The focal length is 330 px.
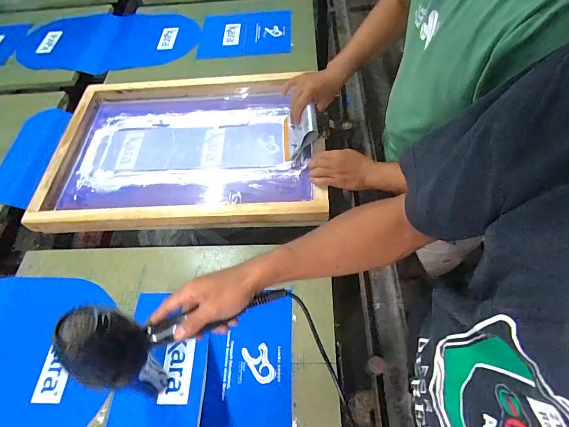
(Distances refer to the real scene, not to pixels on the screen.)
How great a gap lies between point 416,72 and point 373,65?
272mm

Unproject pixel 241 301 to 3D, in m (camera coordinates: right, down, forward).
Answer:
(-0.053, 0.109, 0.411)

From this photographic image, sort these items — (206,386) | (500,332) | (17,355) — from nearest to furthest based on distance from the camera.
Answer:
(500,332)
(206,386)
(17,355)

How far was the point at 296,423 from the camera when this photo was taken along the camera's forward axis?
1.684ft

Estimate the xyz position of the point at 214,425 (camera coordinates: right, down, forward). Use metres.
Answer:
(-0.108, 0.325, 0.509)

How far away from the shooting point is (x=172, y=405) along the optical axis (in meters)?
0.54

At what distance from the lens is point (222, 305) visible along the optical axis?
1.316ft

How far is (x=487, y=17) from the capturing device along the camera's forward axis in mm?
389

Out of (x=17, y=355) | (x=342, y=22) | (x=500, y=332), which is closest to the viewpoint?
(x=500, y=332)

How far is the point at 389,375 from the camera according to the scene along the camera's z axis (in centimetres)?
53.2

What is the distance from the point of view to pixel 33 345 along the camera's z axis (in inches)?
24.72

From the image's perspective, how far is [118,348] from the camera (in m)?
0.40

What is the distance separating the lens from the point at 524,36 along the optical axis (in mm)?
345

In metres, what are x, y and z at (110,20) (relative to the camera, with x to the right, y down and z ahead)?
(-0.606, -0.669, 1.152)

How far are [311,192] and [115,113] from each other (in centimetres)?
57.4

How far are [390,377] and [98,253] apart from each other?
60.5 cm

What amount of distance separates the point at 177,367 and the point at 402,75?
65.8cm

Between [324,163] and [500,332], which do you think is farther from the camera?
[324,163]

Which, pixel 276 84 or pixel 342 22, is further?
pixel 342 22

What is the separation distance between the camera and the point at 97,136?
86.2cm

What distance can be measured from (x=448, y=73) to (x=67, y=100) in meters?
1.01

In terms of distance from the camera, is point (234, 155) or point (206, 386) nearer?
point (206, 386)

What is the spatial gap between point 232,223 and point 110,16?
96.2cm
